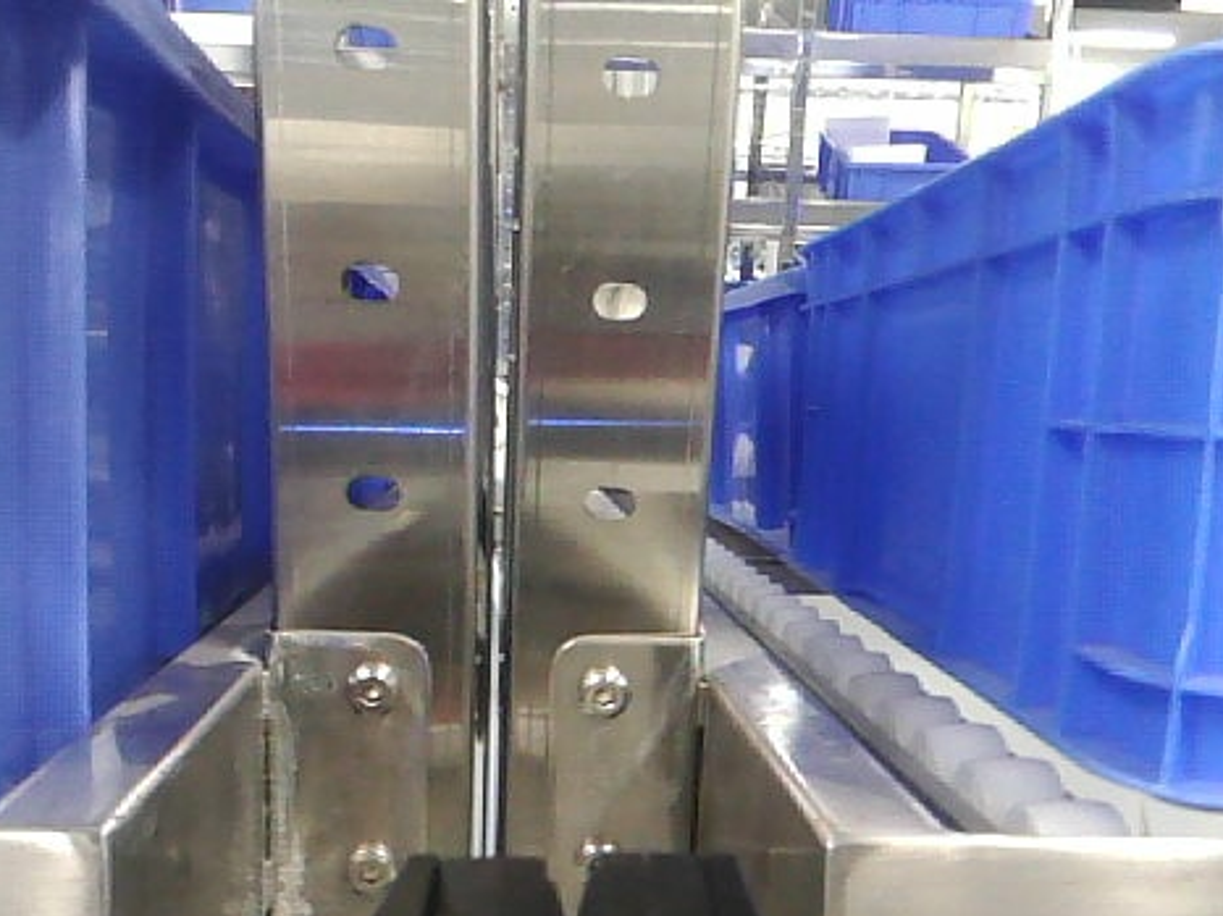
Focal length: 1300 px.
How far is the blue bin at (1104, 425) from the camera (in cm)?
30.5
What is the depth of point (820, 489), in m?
0.59
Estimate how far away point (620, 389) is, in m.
0.29
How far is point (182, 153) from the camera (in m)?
0.34
